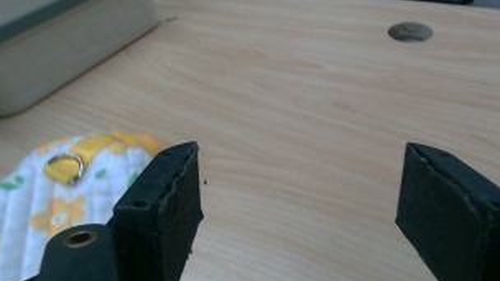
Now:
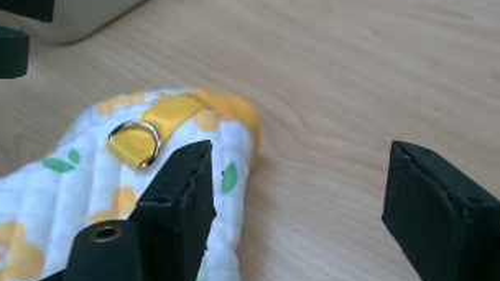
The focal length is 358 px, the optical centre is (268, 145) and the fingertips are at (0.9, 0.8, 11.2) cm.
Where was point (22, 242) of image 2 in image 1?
out of view
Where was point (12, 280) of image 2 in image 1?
out of view
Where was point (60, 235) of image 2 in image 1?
[9, 228]
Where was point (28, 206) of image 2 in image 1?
out of view
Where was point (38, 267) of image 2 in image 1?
out of view
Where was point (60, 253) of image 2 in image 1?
[9, 239]
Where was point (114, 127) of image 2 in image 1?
[50, 158]
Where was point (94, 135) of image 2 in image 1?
[34, 166]
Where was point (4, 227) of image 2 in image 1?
out of view
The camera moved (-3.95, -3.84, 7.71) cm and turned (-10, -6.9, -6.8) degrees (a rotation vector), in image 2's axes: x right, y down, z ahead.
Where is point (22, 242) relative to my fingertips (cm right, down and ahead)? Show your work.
In image 1: out of view, so can't triangulate
Depth ≈ 12.2 cm
Right of the camera = (x − centre x) × depth / focal length = (22 − 268) × 12.2 / 358 = -8.4 cm
Down from the camera = (y − centre y) × depth / focal length = (242 − 145) × 12.2 / 358 = 3.3 cm
From the fingertips = (right, down, depth) − fingertips = (-8.4, 3.3, 12.2) − (0.9, 0.8, 11.2) = (-9.3, 2.5, 1.0) cm
Between the fingers? no
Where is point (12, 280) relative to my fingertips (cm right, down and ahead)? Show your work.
In image 1: out of view, so can't triangulate
Depth ≈ 11.6 cm
Right of the camera = (x − centre x) × depth / focal length = (12 − 268) × 11.6 / 358 = -8.3 cm
Down from the camera = (y − centre y) × depth / focal length = (280 − 145) × 11.6 / 358 = 4.4 cm
From the fingertips = (right, down, depth) − fingertips = (-8.3, 4.4, 11.6) − (0.9, 0.8, 11.2) = (-9.2, 3.6, 0.4) cm
Between the fingers? no
